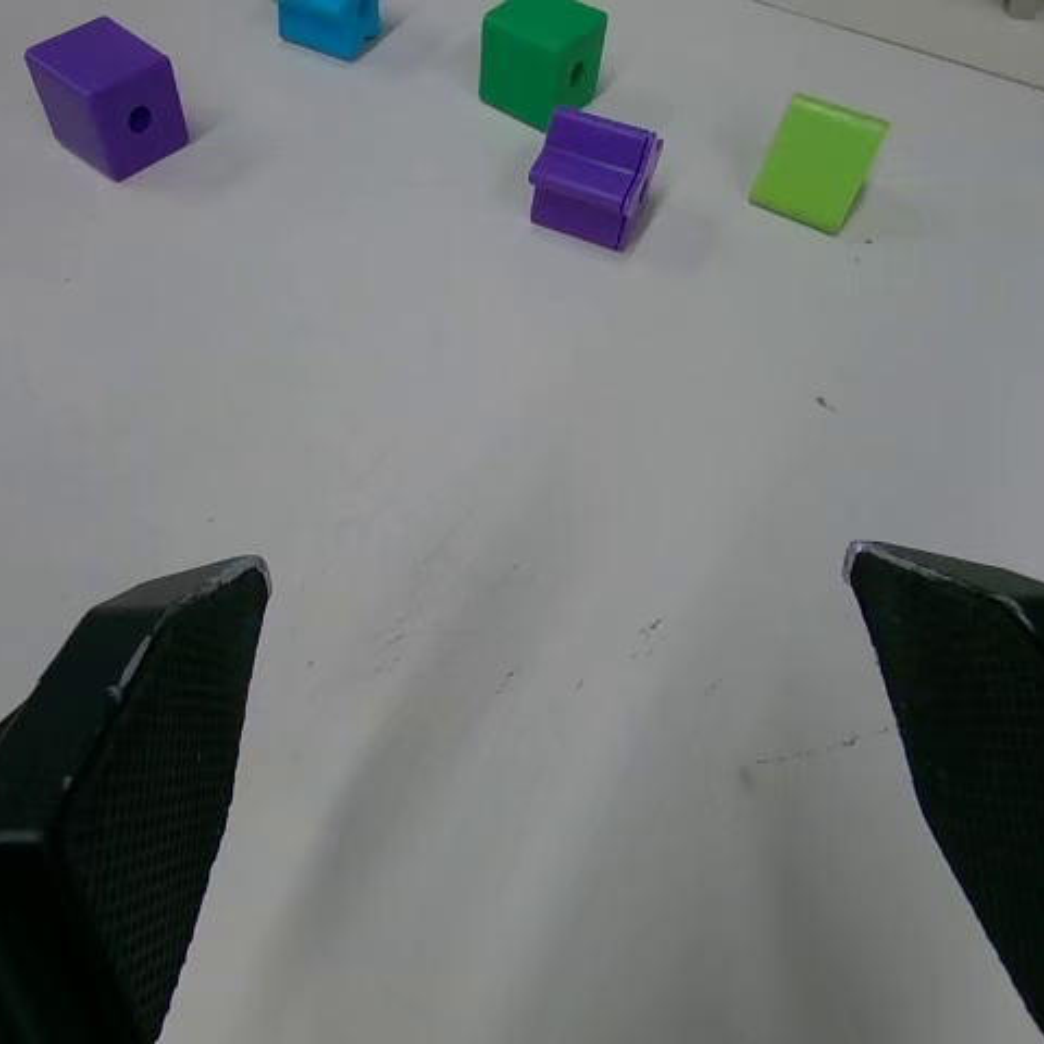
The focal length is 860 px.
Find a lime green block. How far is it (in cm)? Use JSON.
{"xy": [814, 172], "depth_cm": 24.6}
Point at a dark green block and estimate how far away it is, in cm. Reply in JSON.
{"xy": [544, 44], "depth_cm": 25.3}
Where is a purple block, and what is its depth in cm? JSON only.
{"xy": [103, 85], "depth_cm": 22.9}
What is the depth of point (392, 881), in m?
0.15
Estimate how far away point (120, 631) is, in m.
0.07
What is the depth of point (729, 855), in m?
0.15
